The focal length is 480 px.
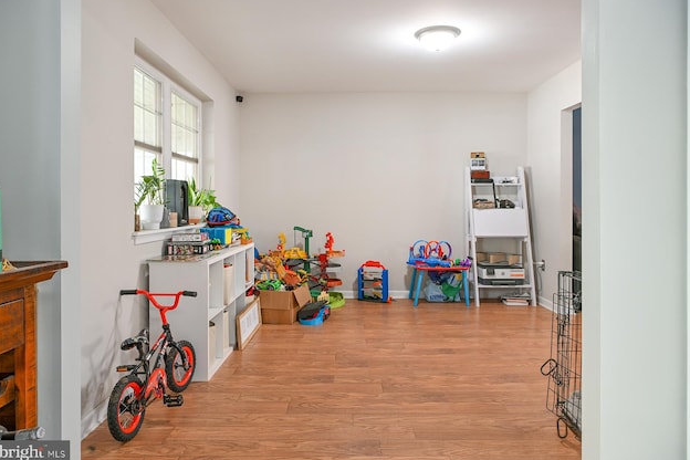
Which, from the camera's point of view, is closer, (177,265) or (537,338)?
(177,265)

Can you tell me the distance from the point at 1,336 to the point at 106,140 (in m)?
1.75

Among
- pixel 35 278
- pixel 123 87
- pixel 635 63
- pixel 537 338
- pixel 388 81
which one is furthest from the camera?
pixel 388 81

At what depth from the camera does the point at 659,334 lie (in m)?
1.57

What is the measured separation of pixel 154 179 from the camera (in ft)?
10.8

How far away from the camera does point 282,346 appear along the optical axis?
3914mm

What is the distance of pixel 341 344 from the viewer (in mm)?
3980

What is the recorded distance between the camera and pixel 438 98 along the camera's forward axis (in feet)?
19.8

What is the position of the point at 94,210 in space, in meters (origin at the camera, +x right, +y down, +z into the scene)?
(-1.30, -0.10, 2.52)

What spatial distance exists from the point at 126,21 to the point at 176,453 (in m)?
2.44

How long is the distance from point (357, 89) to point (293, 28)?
2070 mm

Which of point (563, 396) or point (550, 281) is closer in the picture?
point (563, 396)

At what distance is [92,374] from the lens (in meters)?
2.49

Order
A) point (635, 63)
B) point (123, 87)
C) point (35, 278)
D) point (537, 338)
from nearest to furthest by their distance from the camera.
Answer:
1. point (35, 278)
2. point (635, 63)
3. point (123, 87)
4. point (537, 338)

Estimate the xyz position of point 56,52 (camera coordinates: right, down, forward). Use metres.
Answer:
(-0.88, -0.54, 1.48)

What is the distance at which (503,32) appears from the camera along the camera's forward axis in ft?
13.1

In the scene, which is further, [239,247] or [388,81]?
[388,81]

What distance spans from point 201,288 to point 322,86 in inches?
134

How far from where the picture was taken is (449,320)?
488cm

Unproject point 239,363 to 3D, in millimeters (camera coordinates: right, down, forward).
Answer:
(-756, 955, 3479)

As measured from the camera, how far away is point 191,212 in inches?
160

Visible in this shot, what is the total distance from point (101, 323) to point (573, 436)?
244cm

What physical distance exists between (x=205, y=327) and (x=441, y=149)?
398cm
